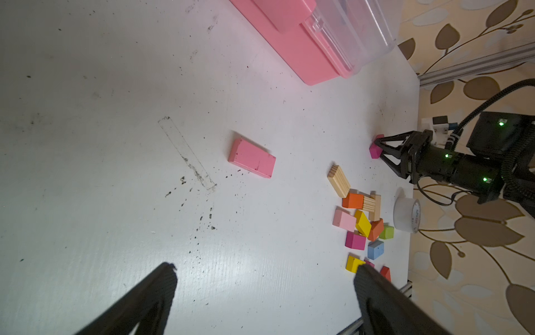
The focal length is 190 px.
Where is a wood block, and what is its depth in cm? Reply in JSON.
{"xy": [337, 178], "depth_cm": 34.9}
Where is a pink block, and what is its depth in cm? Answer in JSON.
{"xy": [248, 156], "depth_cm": 22.6}
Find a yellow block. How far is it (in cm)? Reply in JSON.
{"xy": [363, 224], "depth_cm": 41.3}
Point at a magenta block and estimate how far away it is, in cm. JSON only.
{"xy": [355, 241], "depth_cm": 39.2}
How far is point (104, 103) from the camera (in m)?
0.157
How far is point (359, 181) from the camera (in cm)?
42.8
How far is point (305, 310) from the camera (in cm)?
32.0
